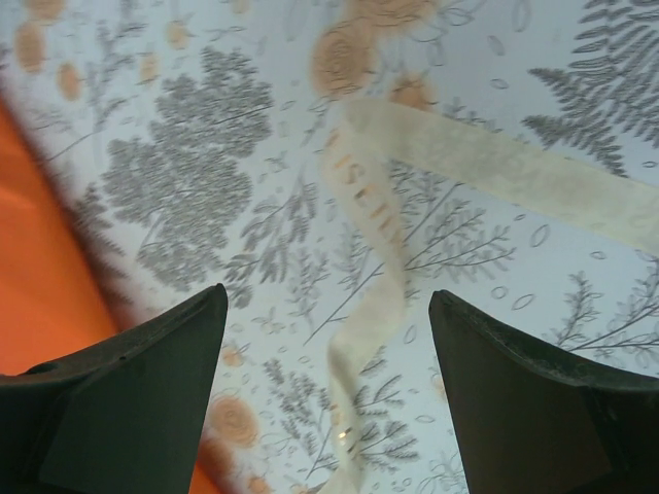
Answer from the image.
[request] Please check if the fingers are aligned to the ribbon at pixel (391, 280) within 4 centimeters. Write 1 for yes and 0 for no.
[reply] 0
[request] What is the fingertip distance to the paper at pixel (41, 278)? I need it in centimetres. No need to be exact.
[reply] Distance is 22 centimeters.
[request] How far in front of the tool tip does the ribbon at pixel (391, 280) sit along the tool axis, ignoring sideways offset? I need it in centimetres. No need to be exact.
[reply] Roughly 4 centimeters.
